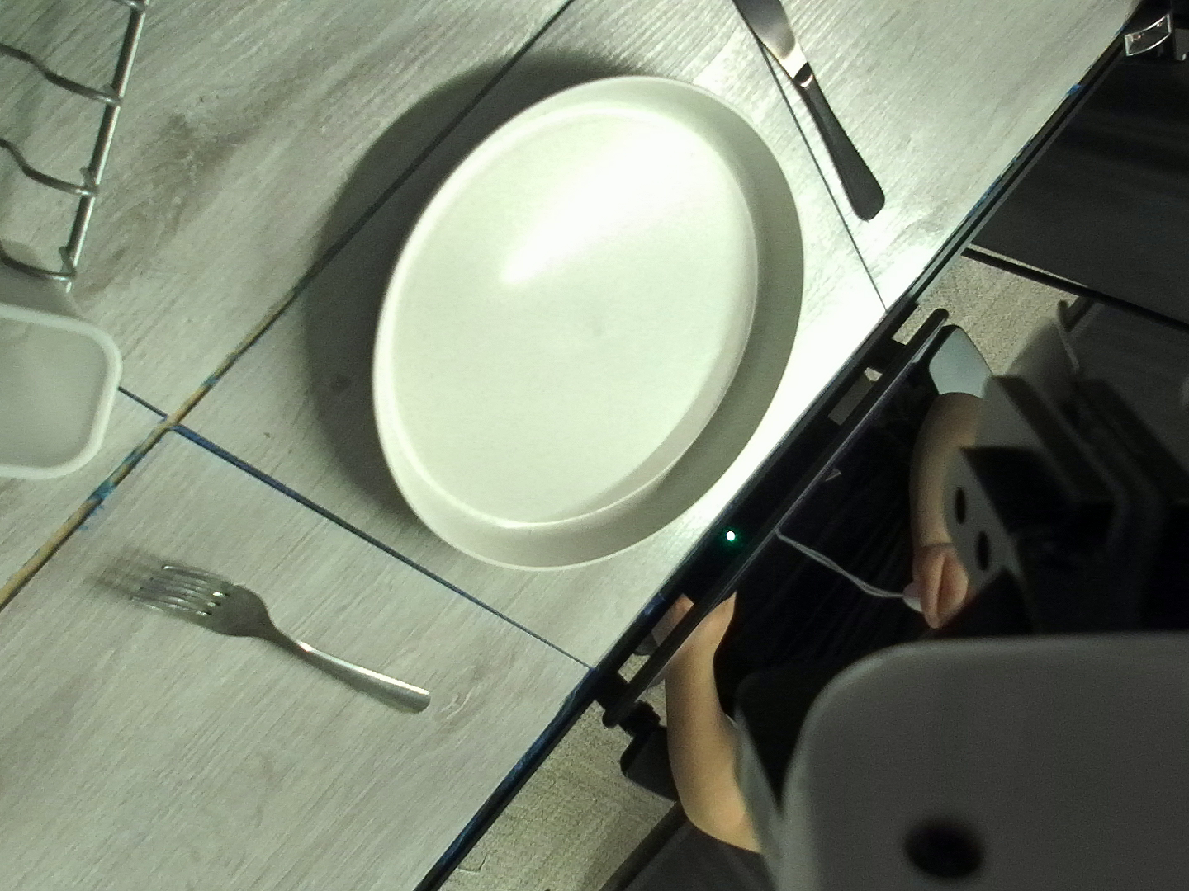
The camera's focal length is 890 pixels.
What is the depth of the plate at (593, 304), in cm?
42.9
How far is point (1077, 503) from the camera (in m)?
0.118
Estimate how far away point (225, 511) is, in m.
0.376
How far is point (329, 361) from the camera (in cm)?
37.7
